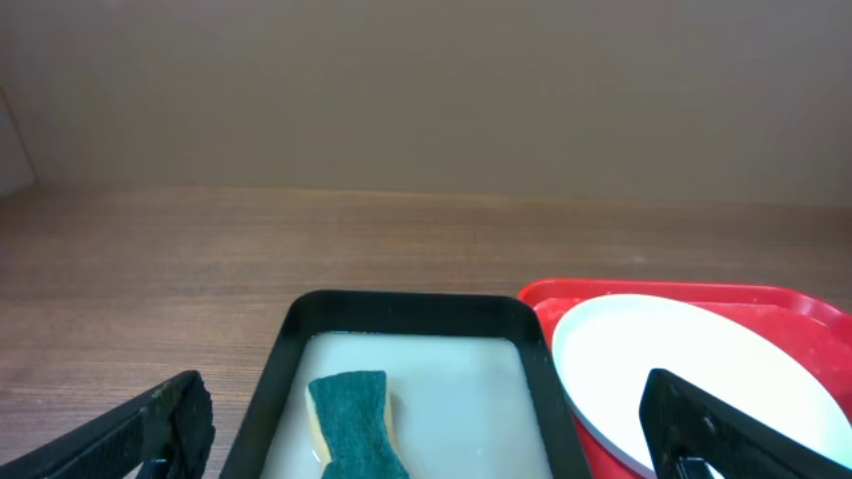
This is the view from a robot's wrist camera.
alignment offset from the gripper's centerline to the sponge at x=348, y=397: Left 4.8 cm and down 13.1 cm.
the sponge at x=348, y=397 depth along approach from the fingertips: 12.4 cm.
